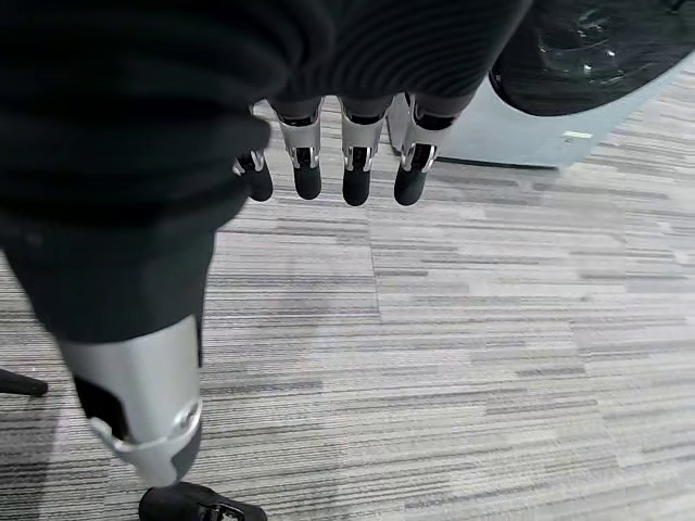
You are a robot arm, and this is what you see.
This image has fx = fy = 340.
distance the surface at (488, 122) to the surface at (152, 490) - 95.4 cm.
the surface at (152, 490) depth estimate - 49.8 cm.
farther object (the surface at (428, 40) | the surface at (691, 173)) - The surface at (691, 173).
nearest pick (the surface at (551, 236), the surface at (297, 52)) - The surface at (297, 52).
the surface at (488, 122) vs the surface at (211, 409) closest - The surface at (211, 409).
